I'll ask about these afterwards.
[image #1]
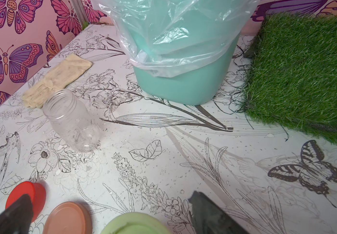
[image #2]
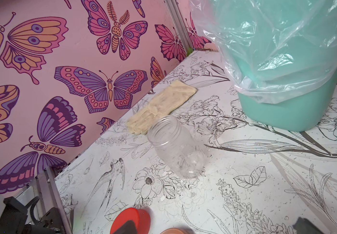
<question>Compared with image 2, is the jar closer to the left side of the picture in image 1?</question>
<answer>Yes</answer>
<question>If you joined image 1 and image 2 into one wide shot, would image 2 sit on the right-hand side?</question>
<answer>No</answer>
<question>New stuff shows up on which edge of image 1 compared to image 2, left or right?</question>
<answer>Right</answer>
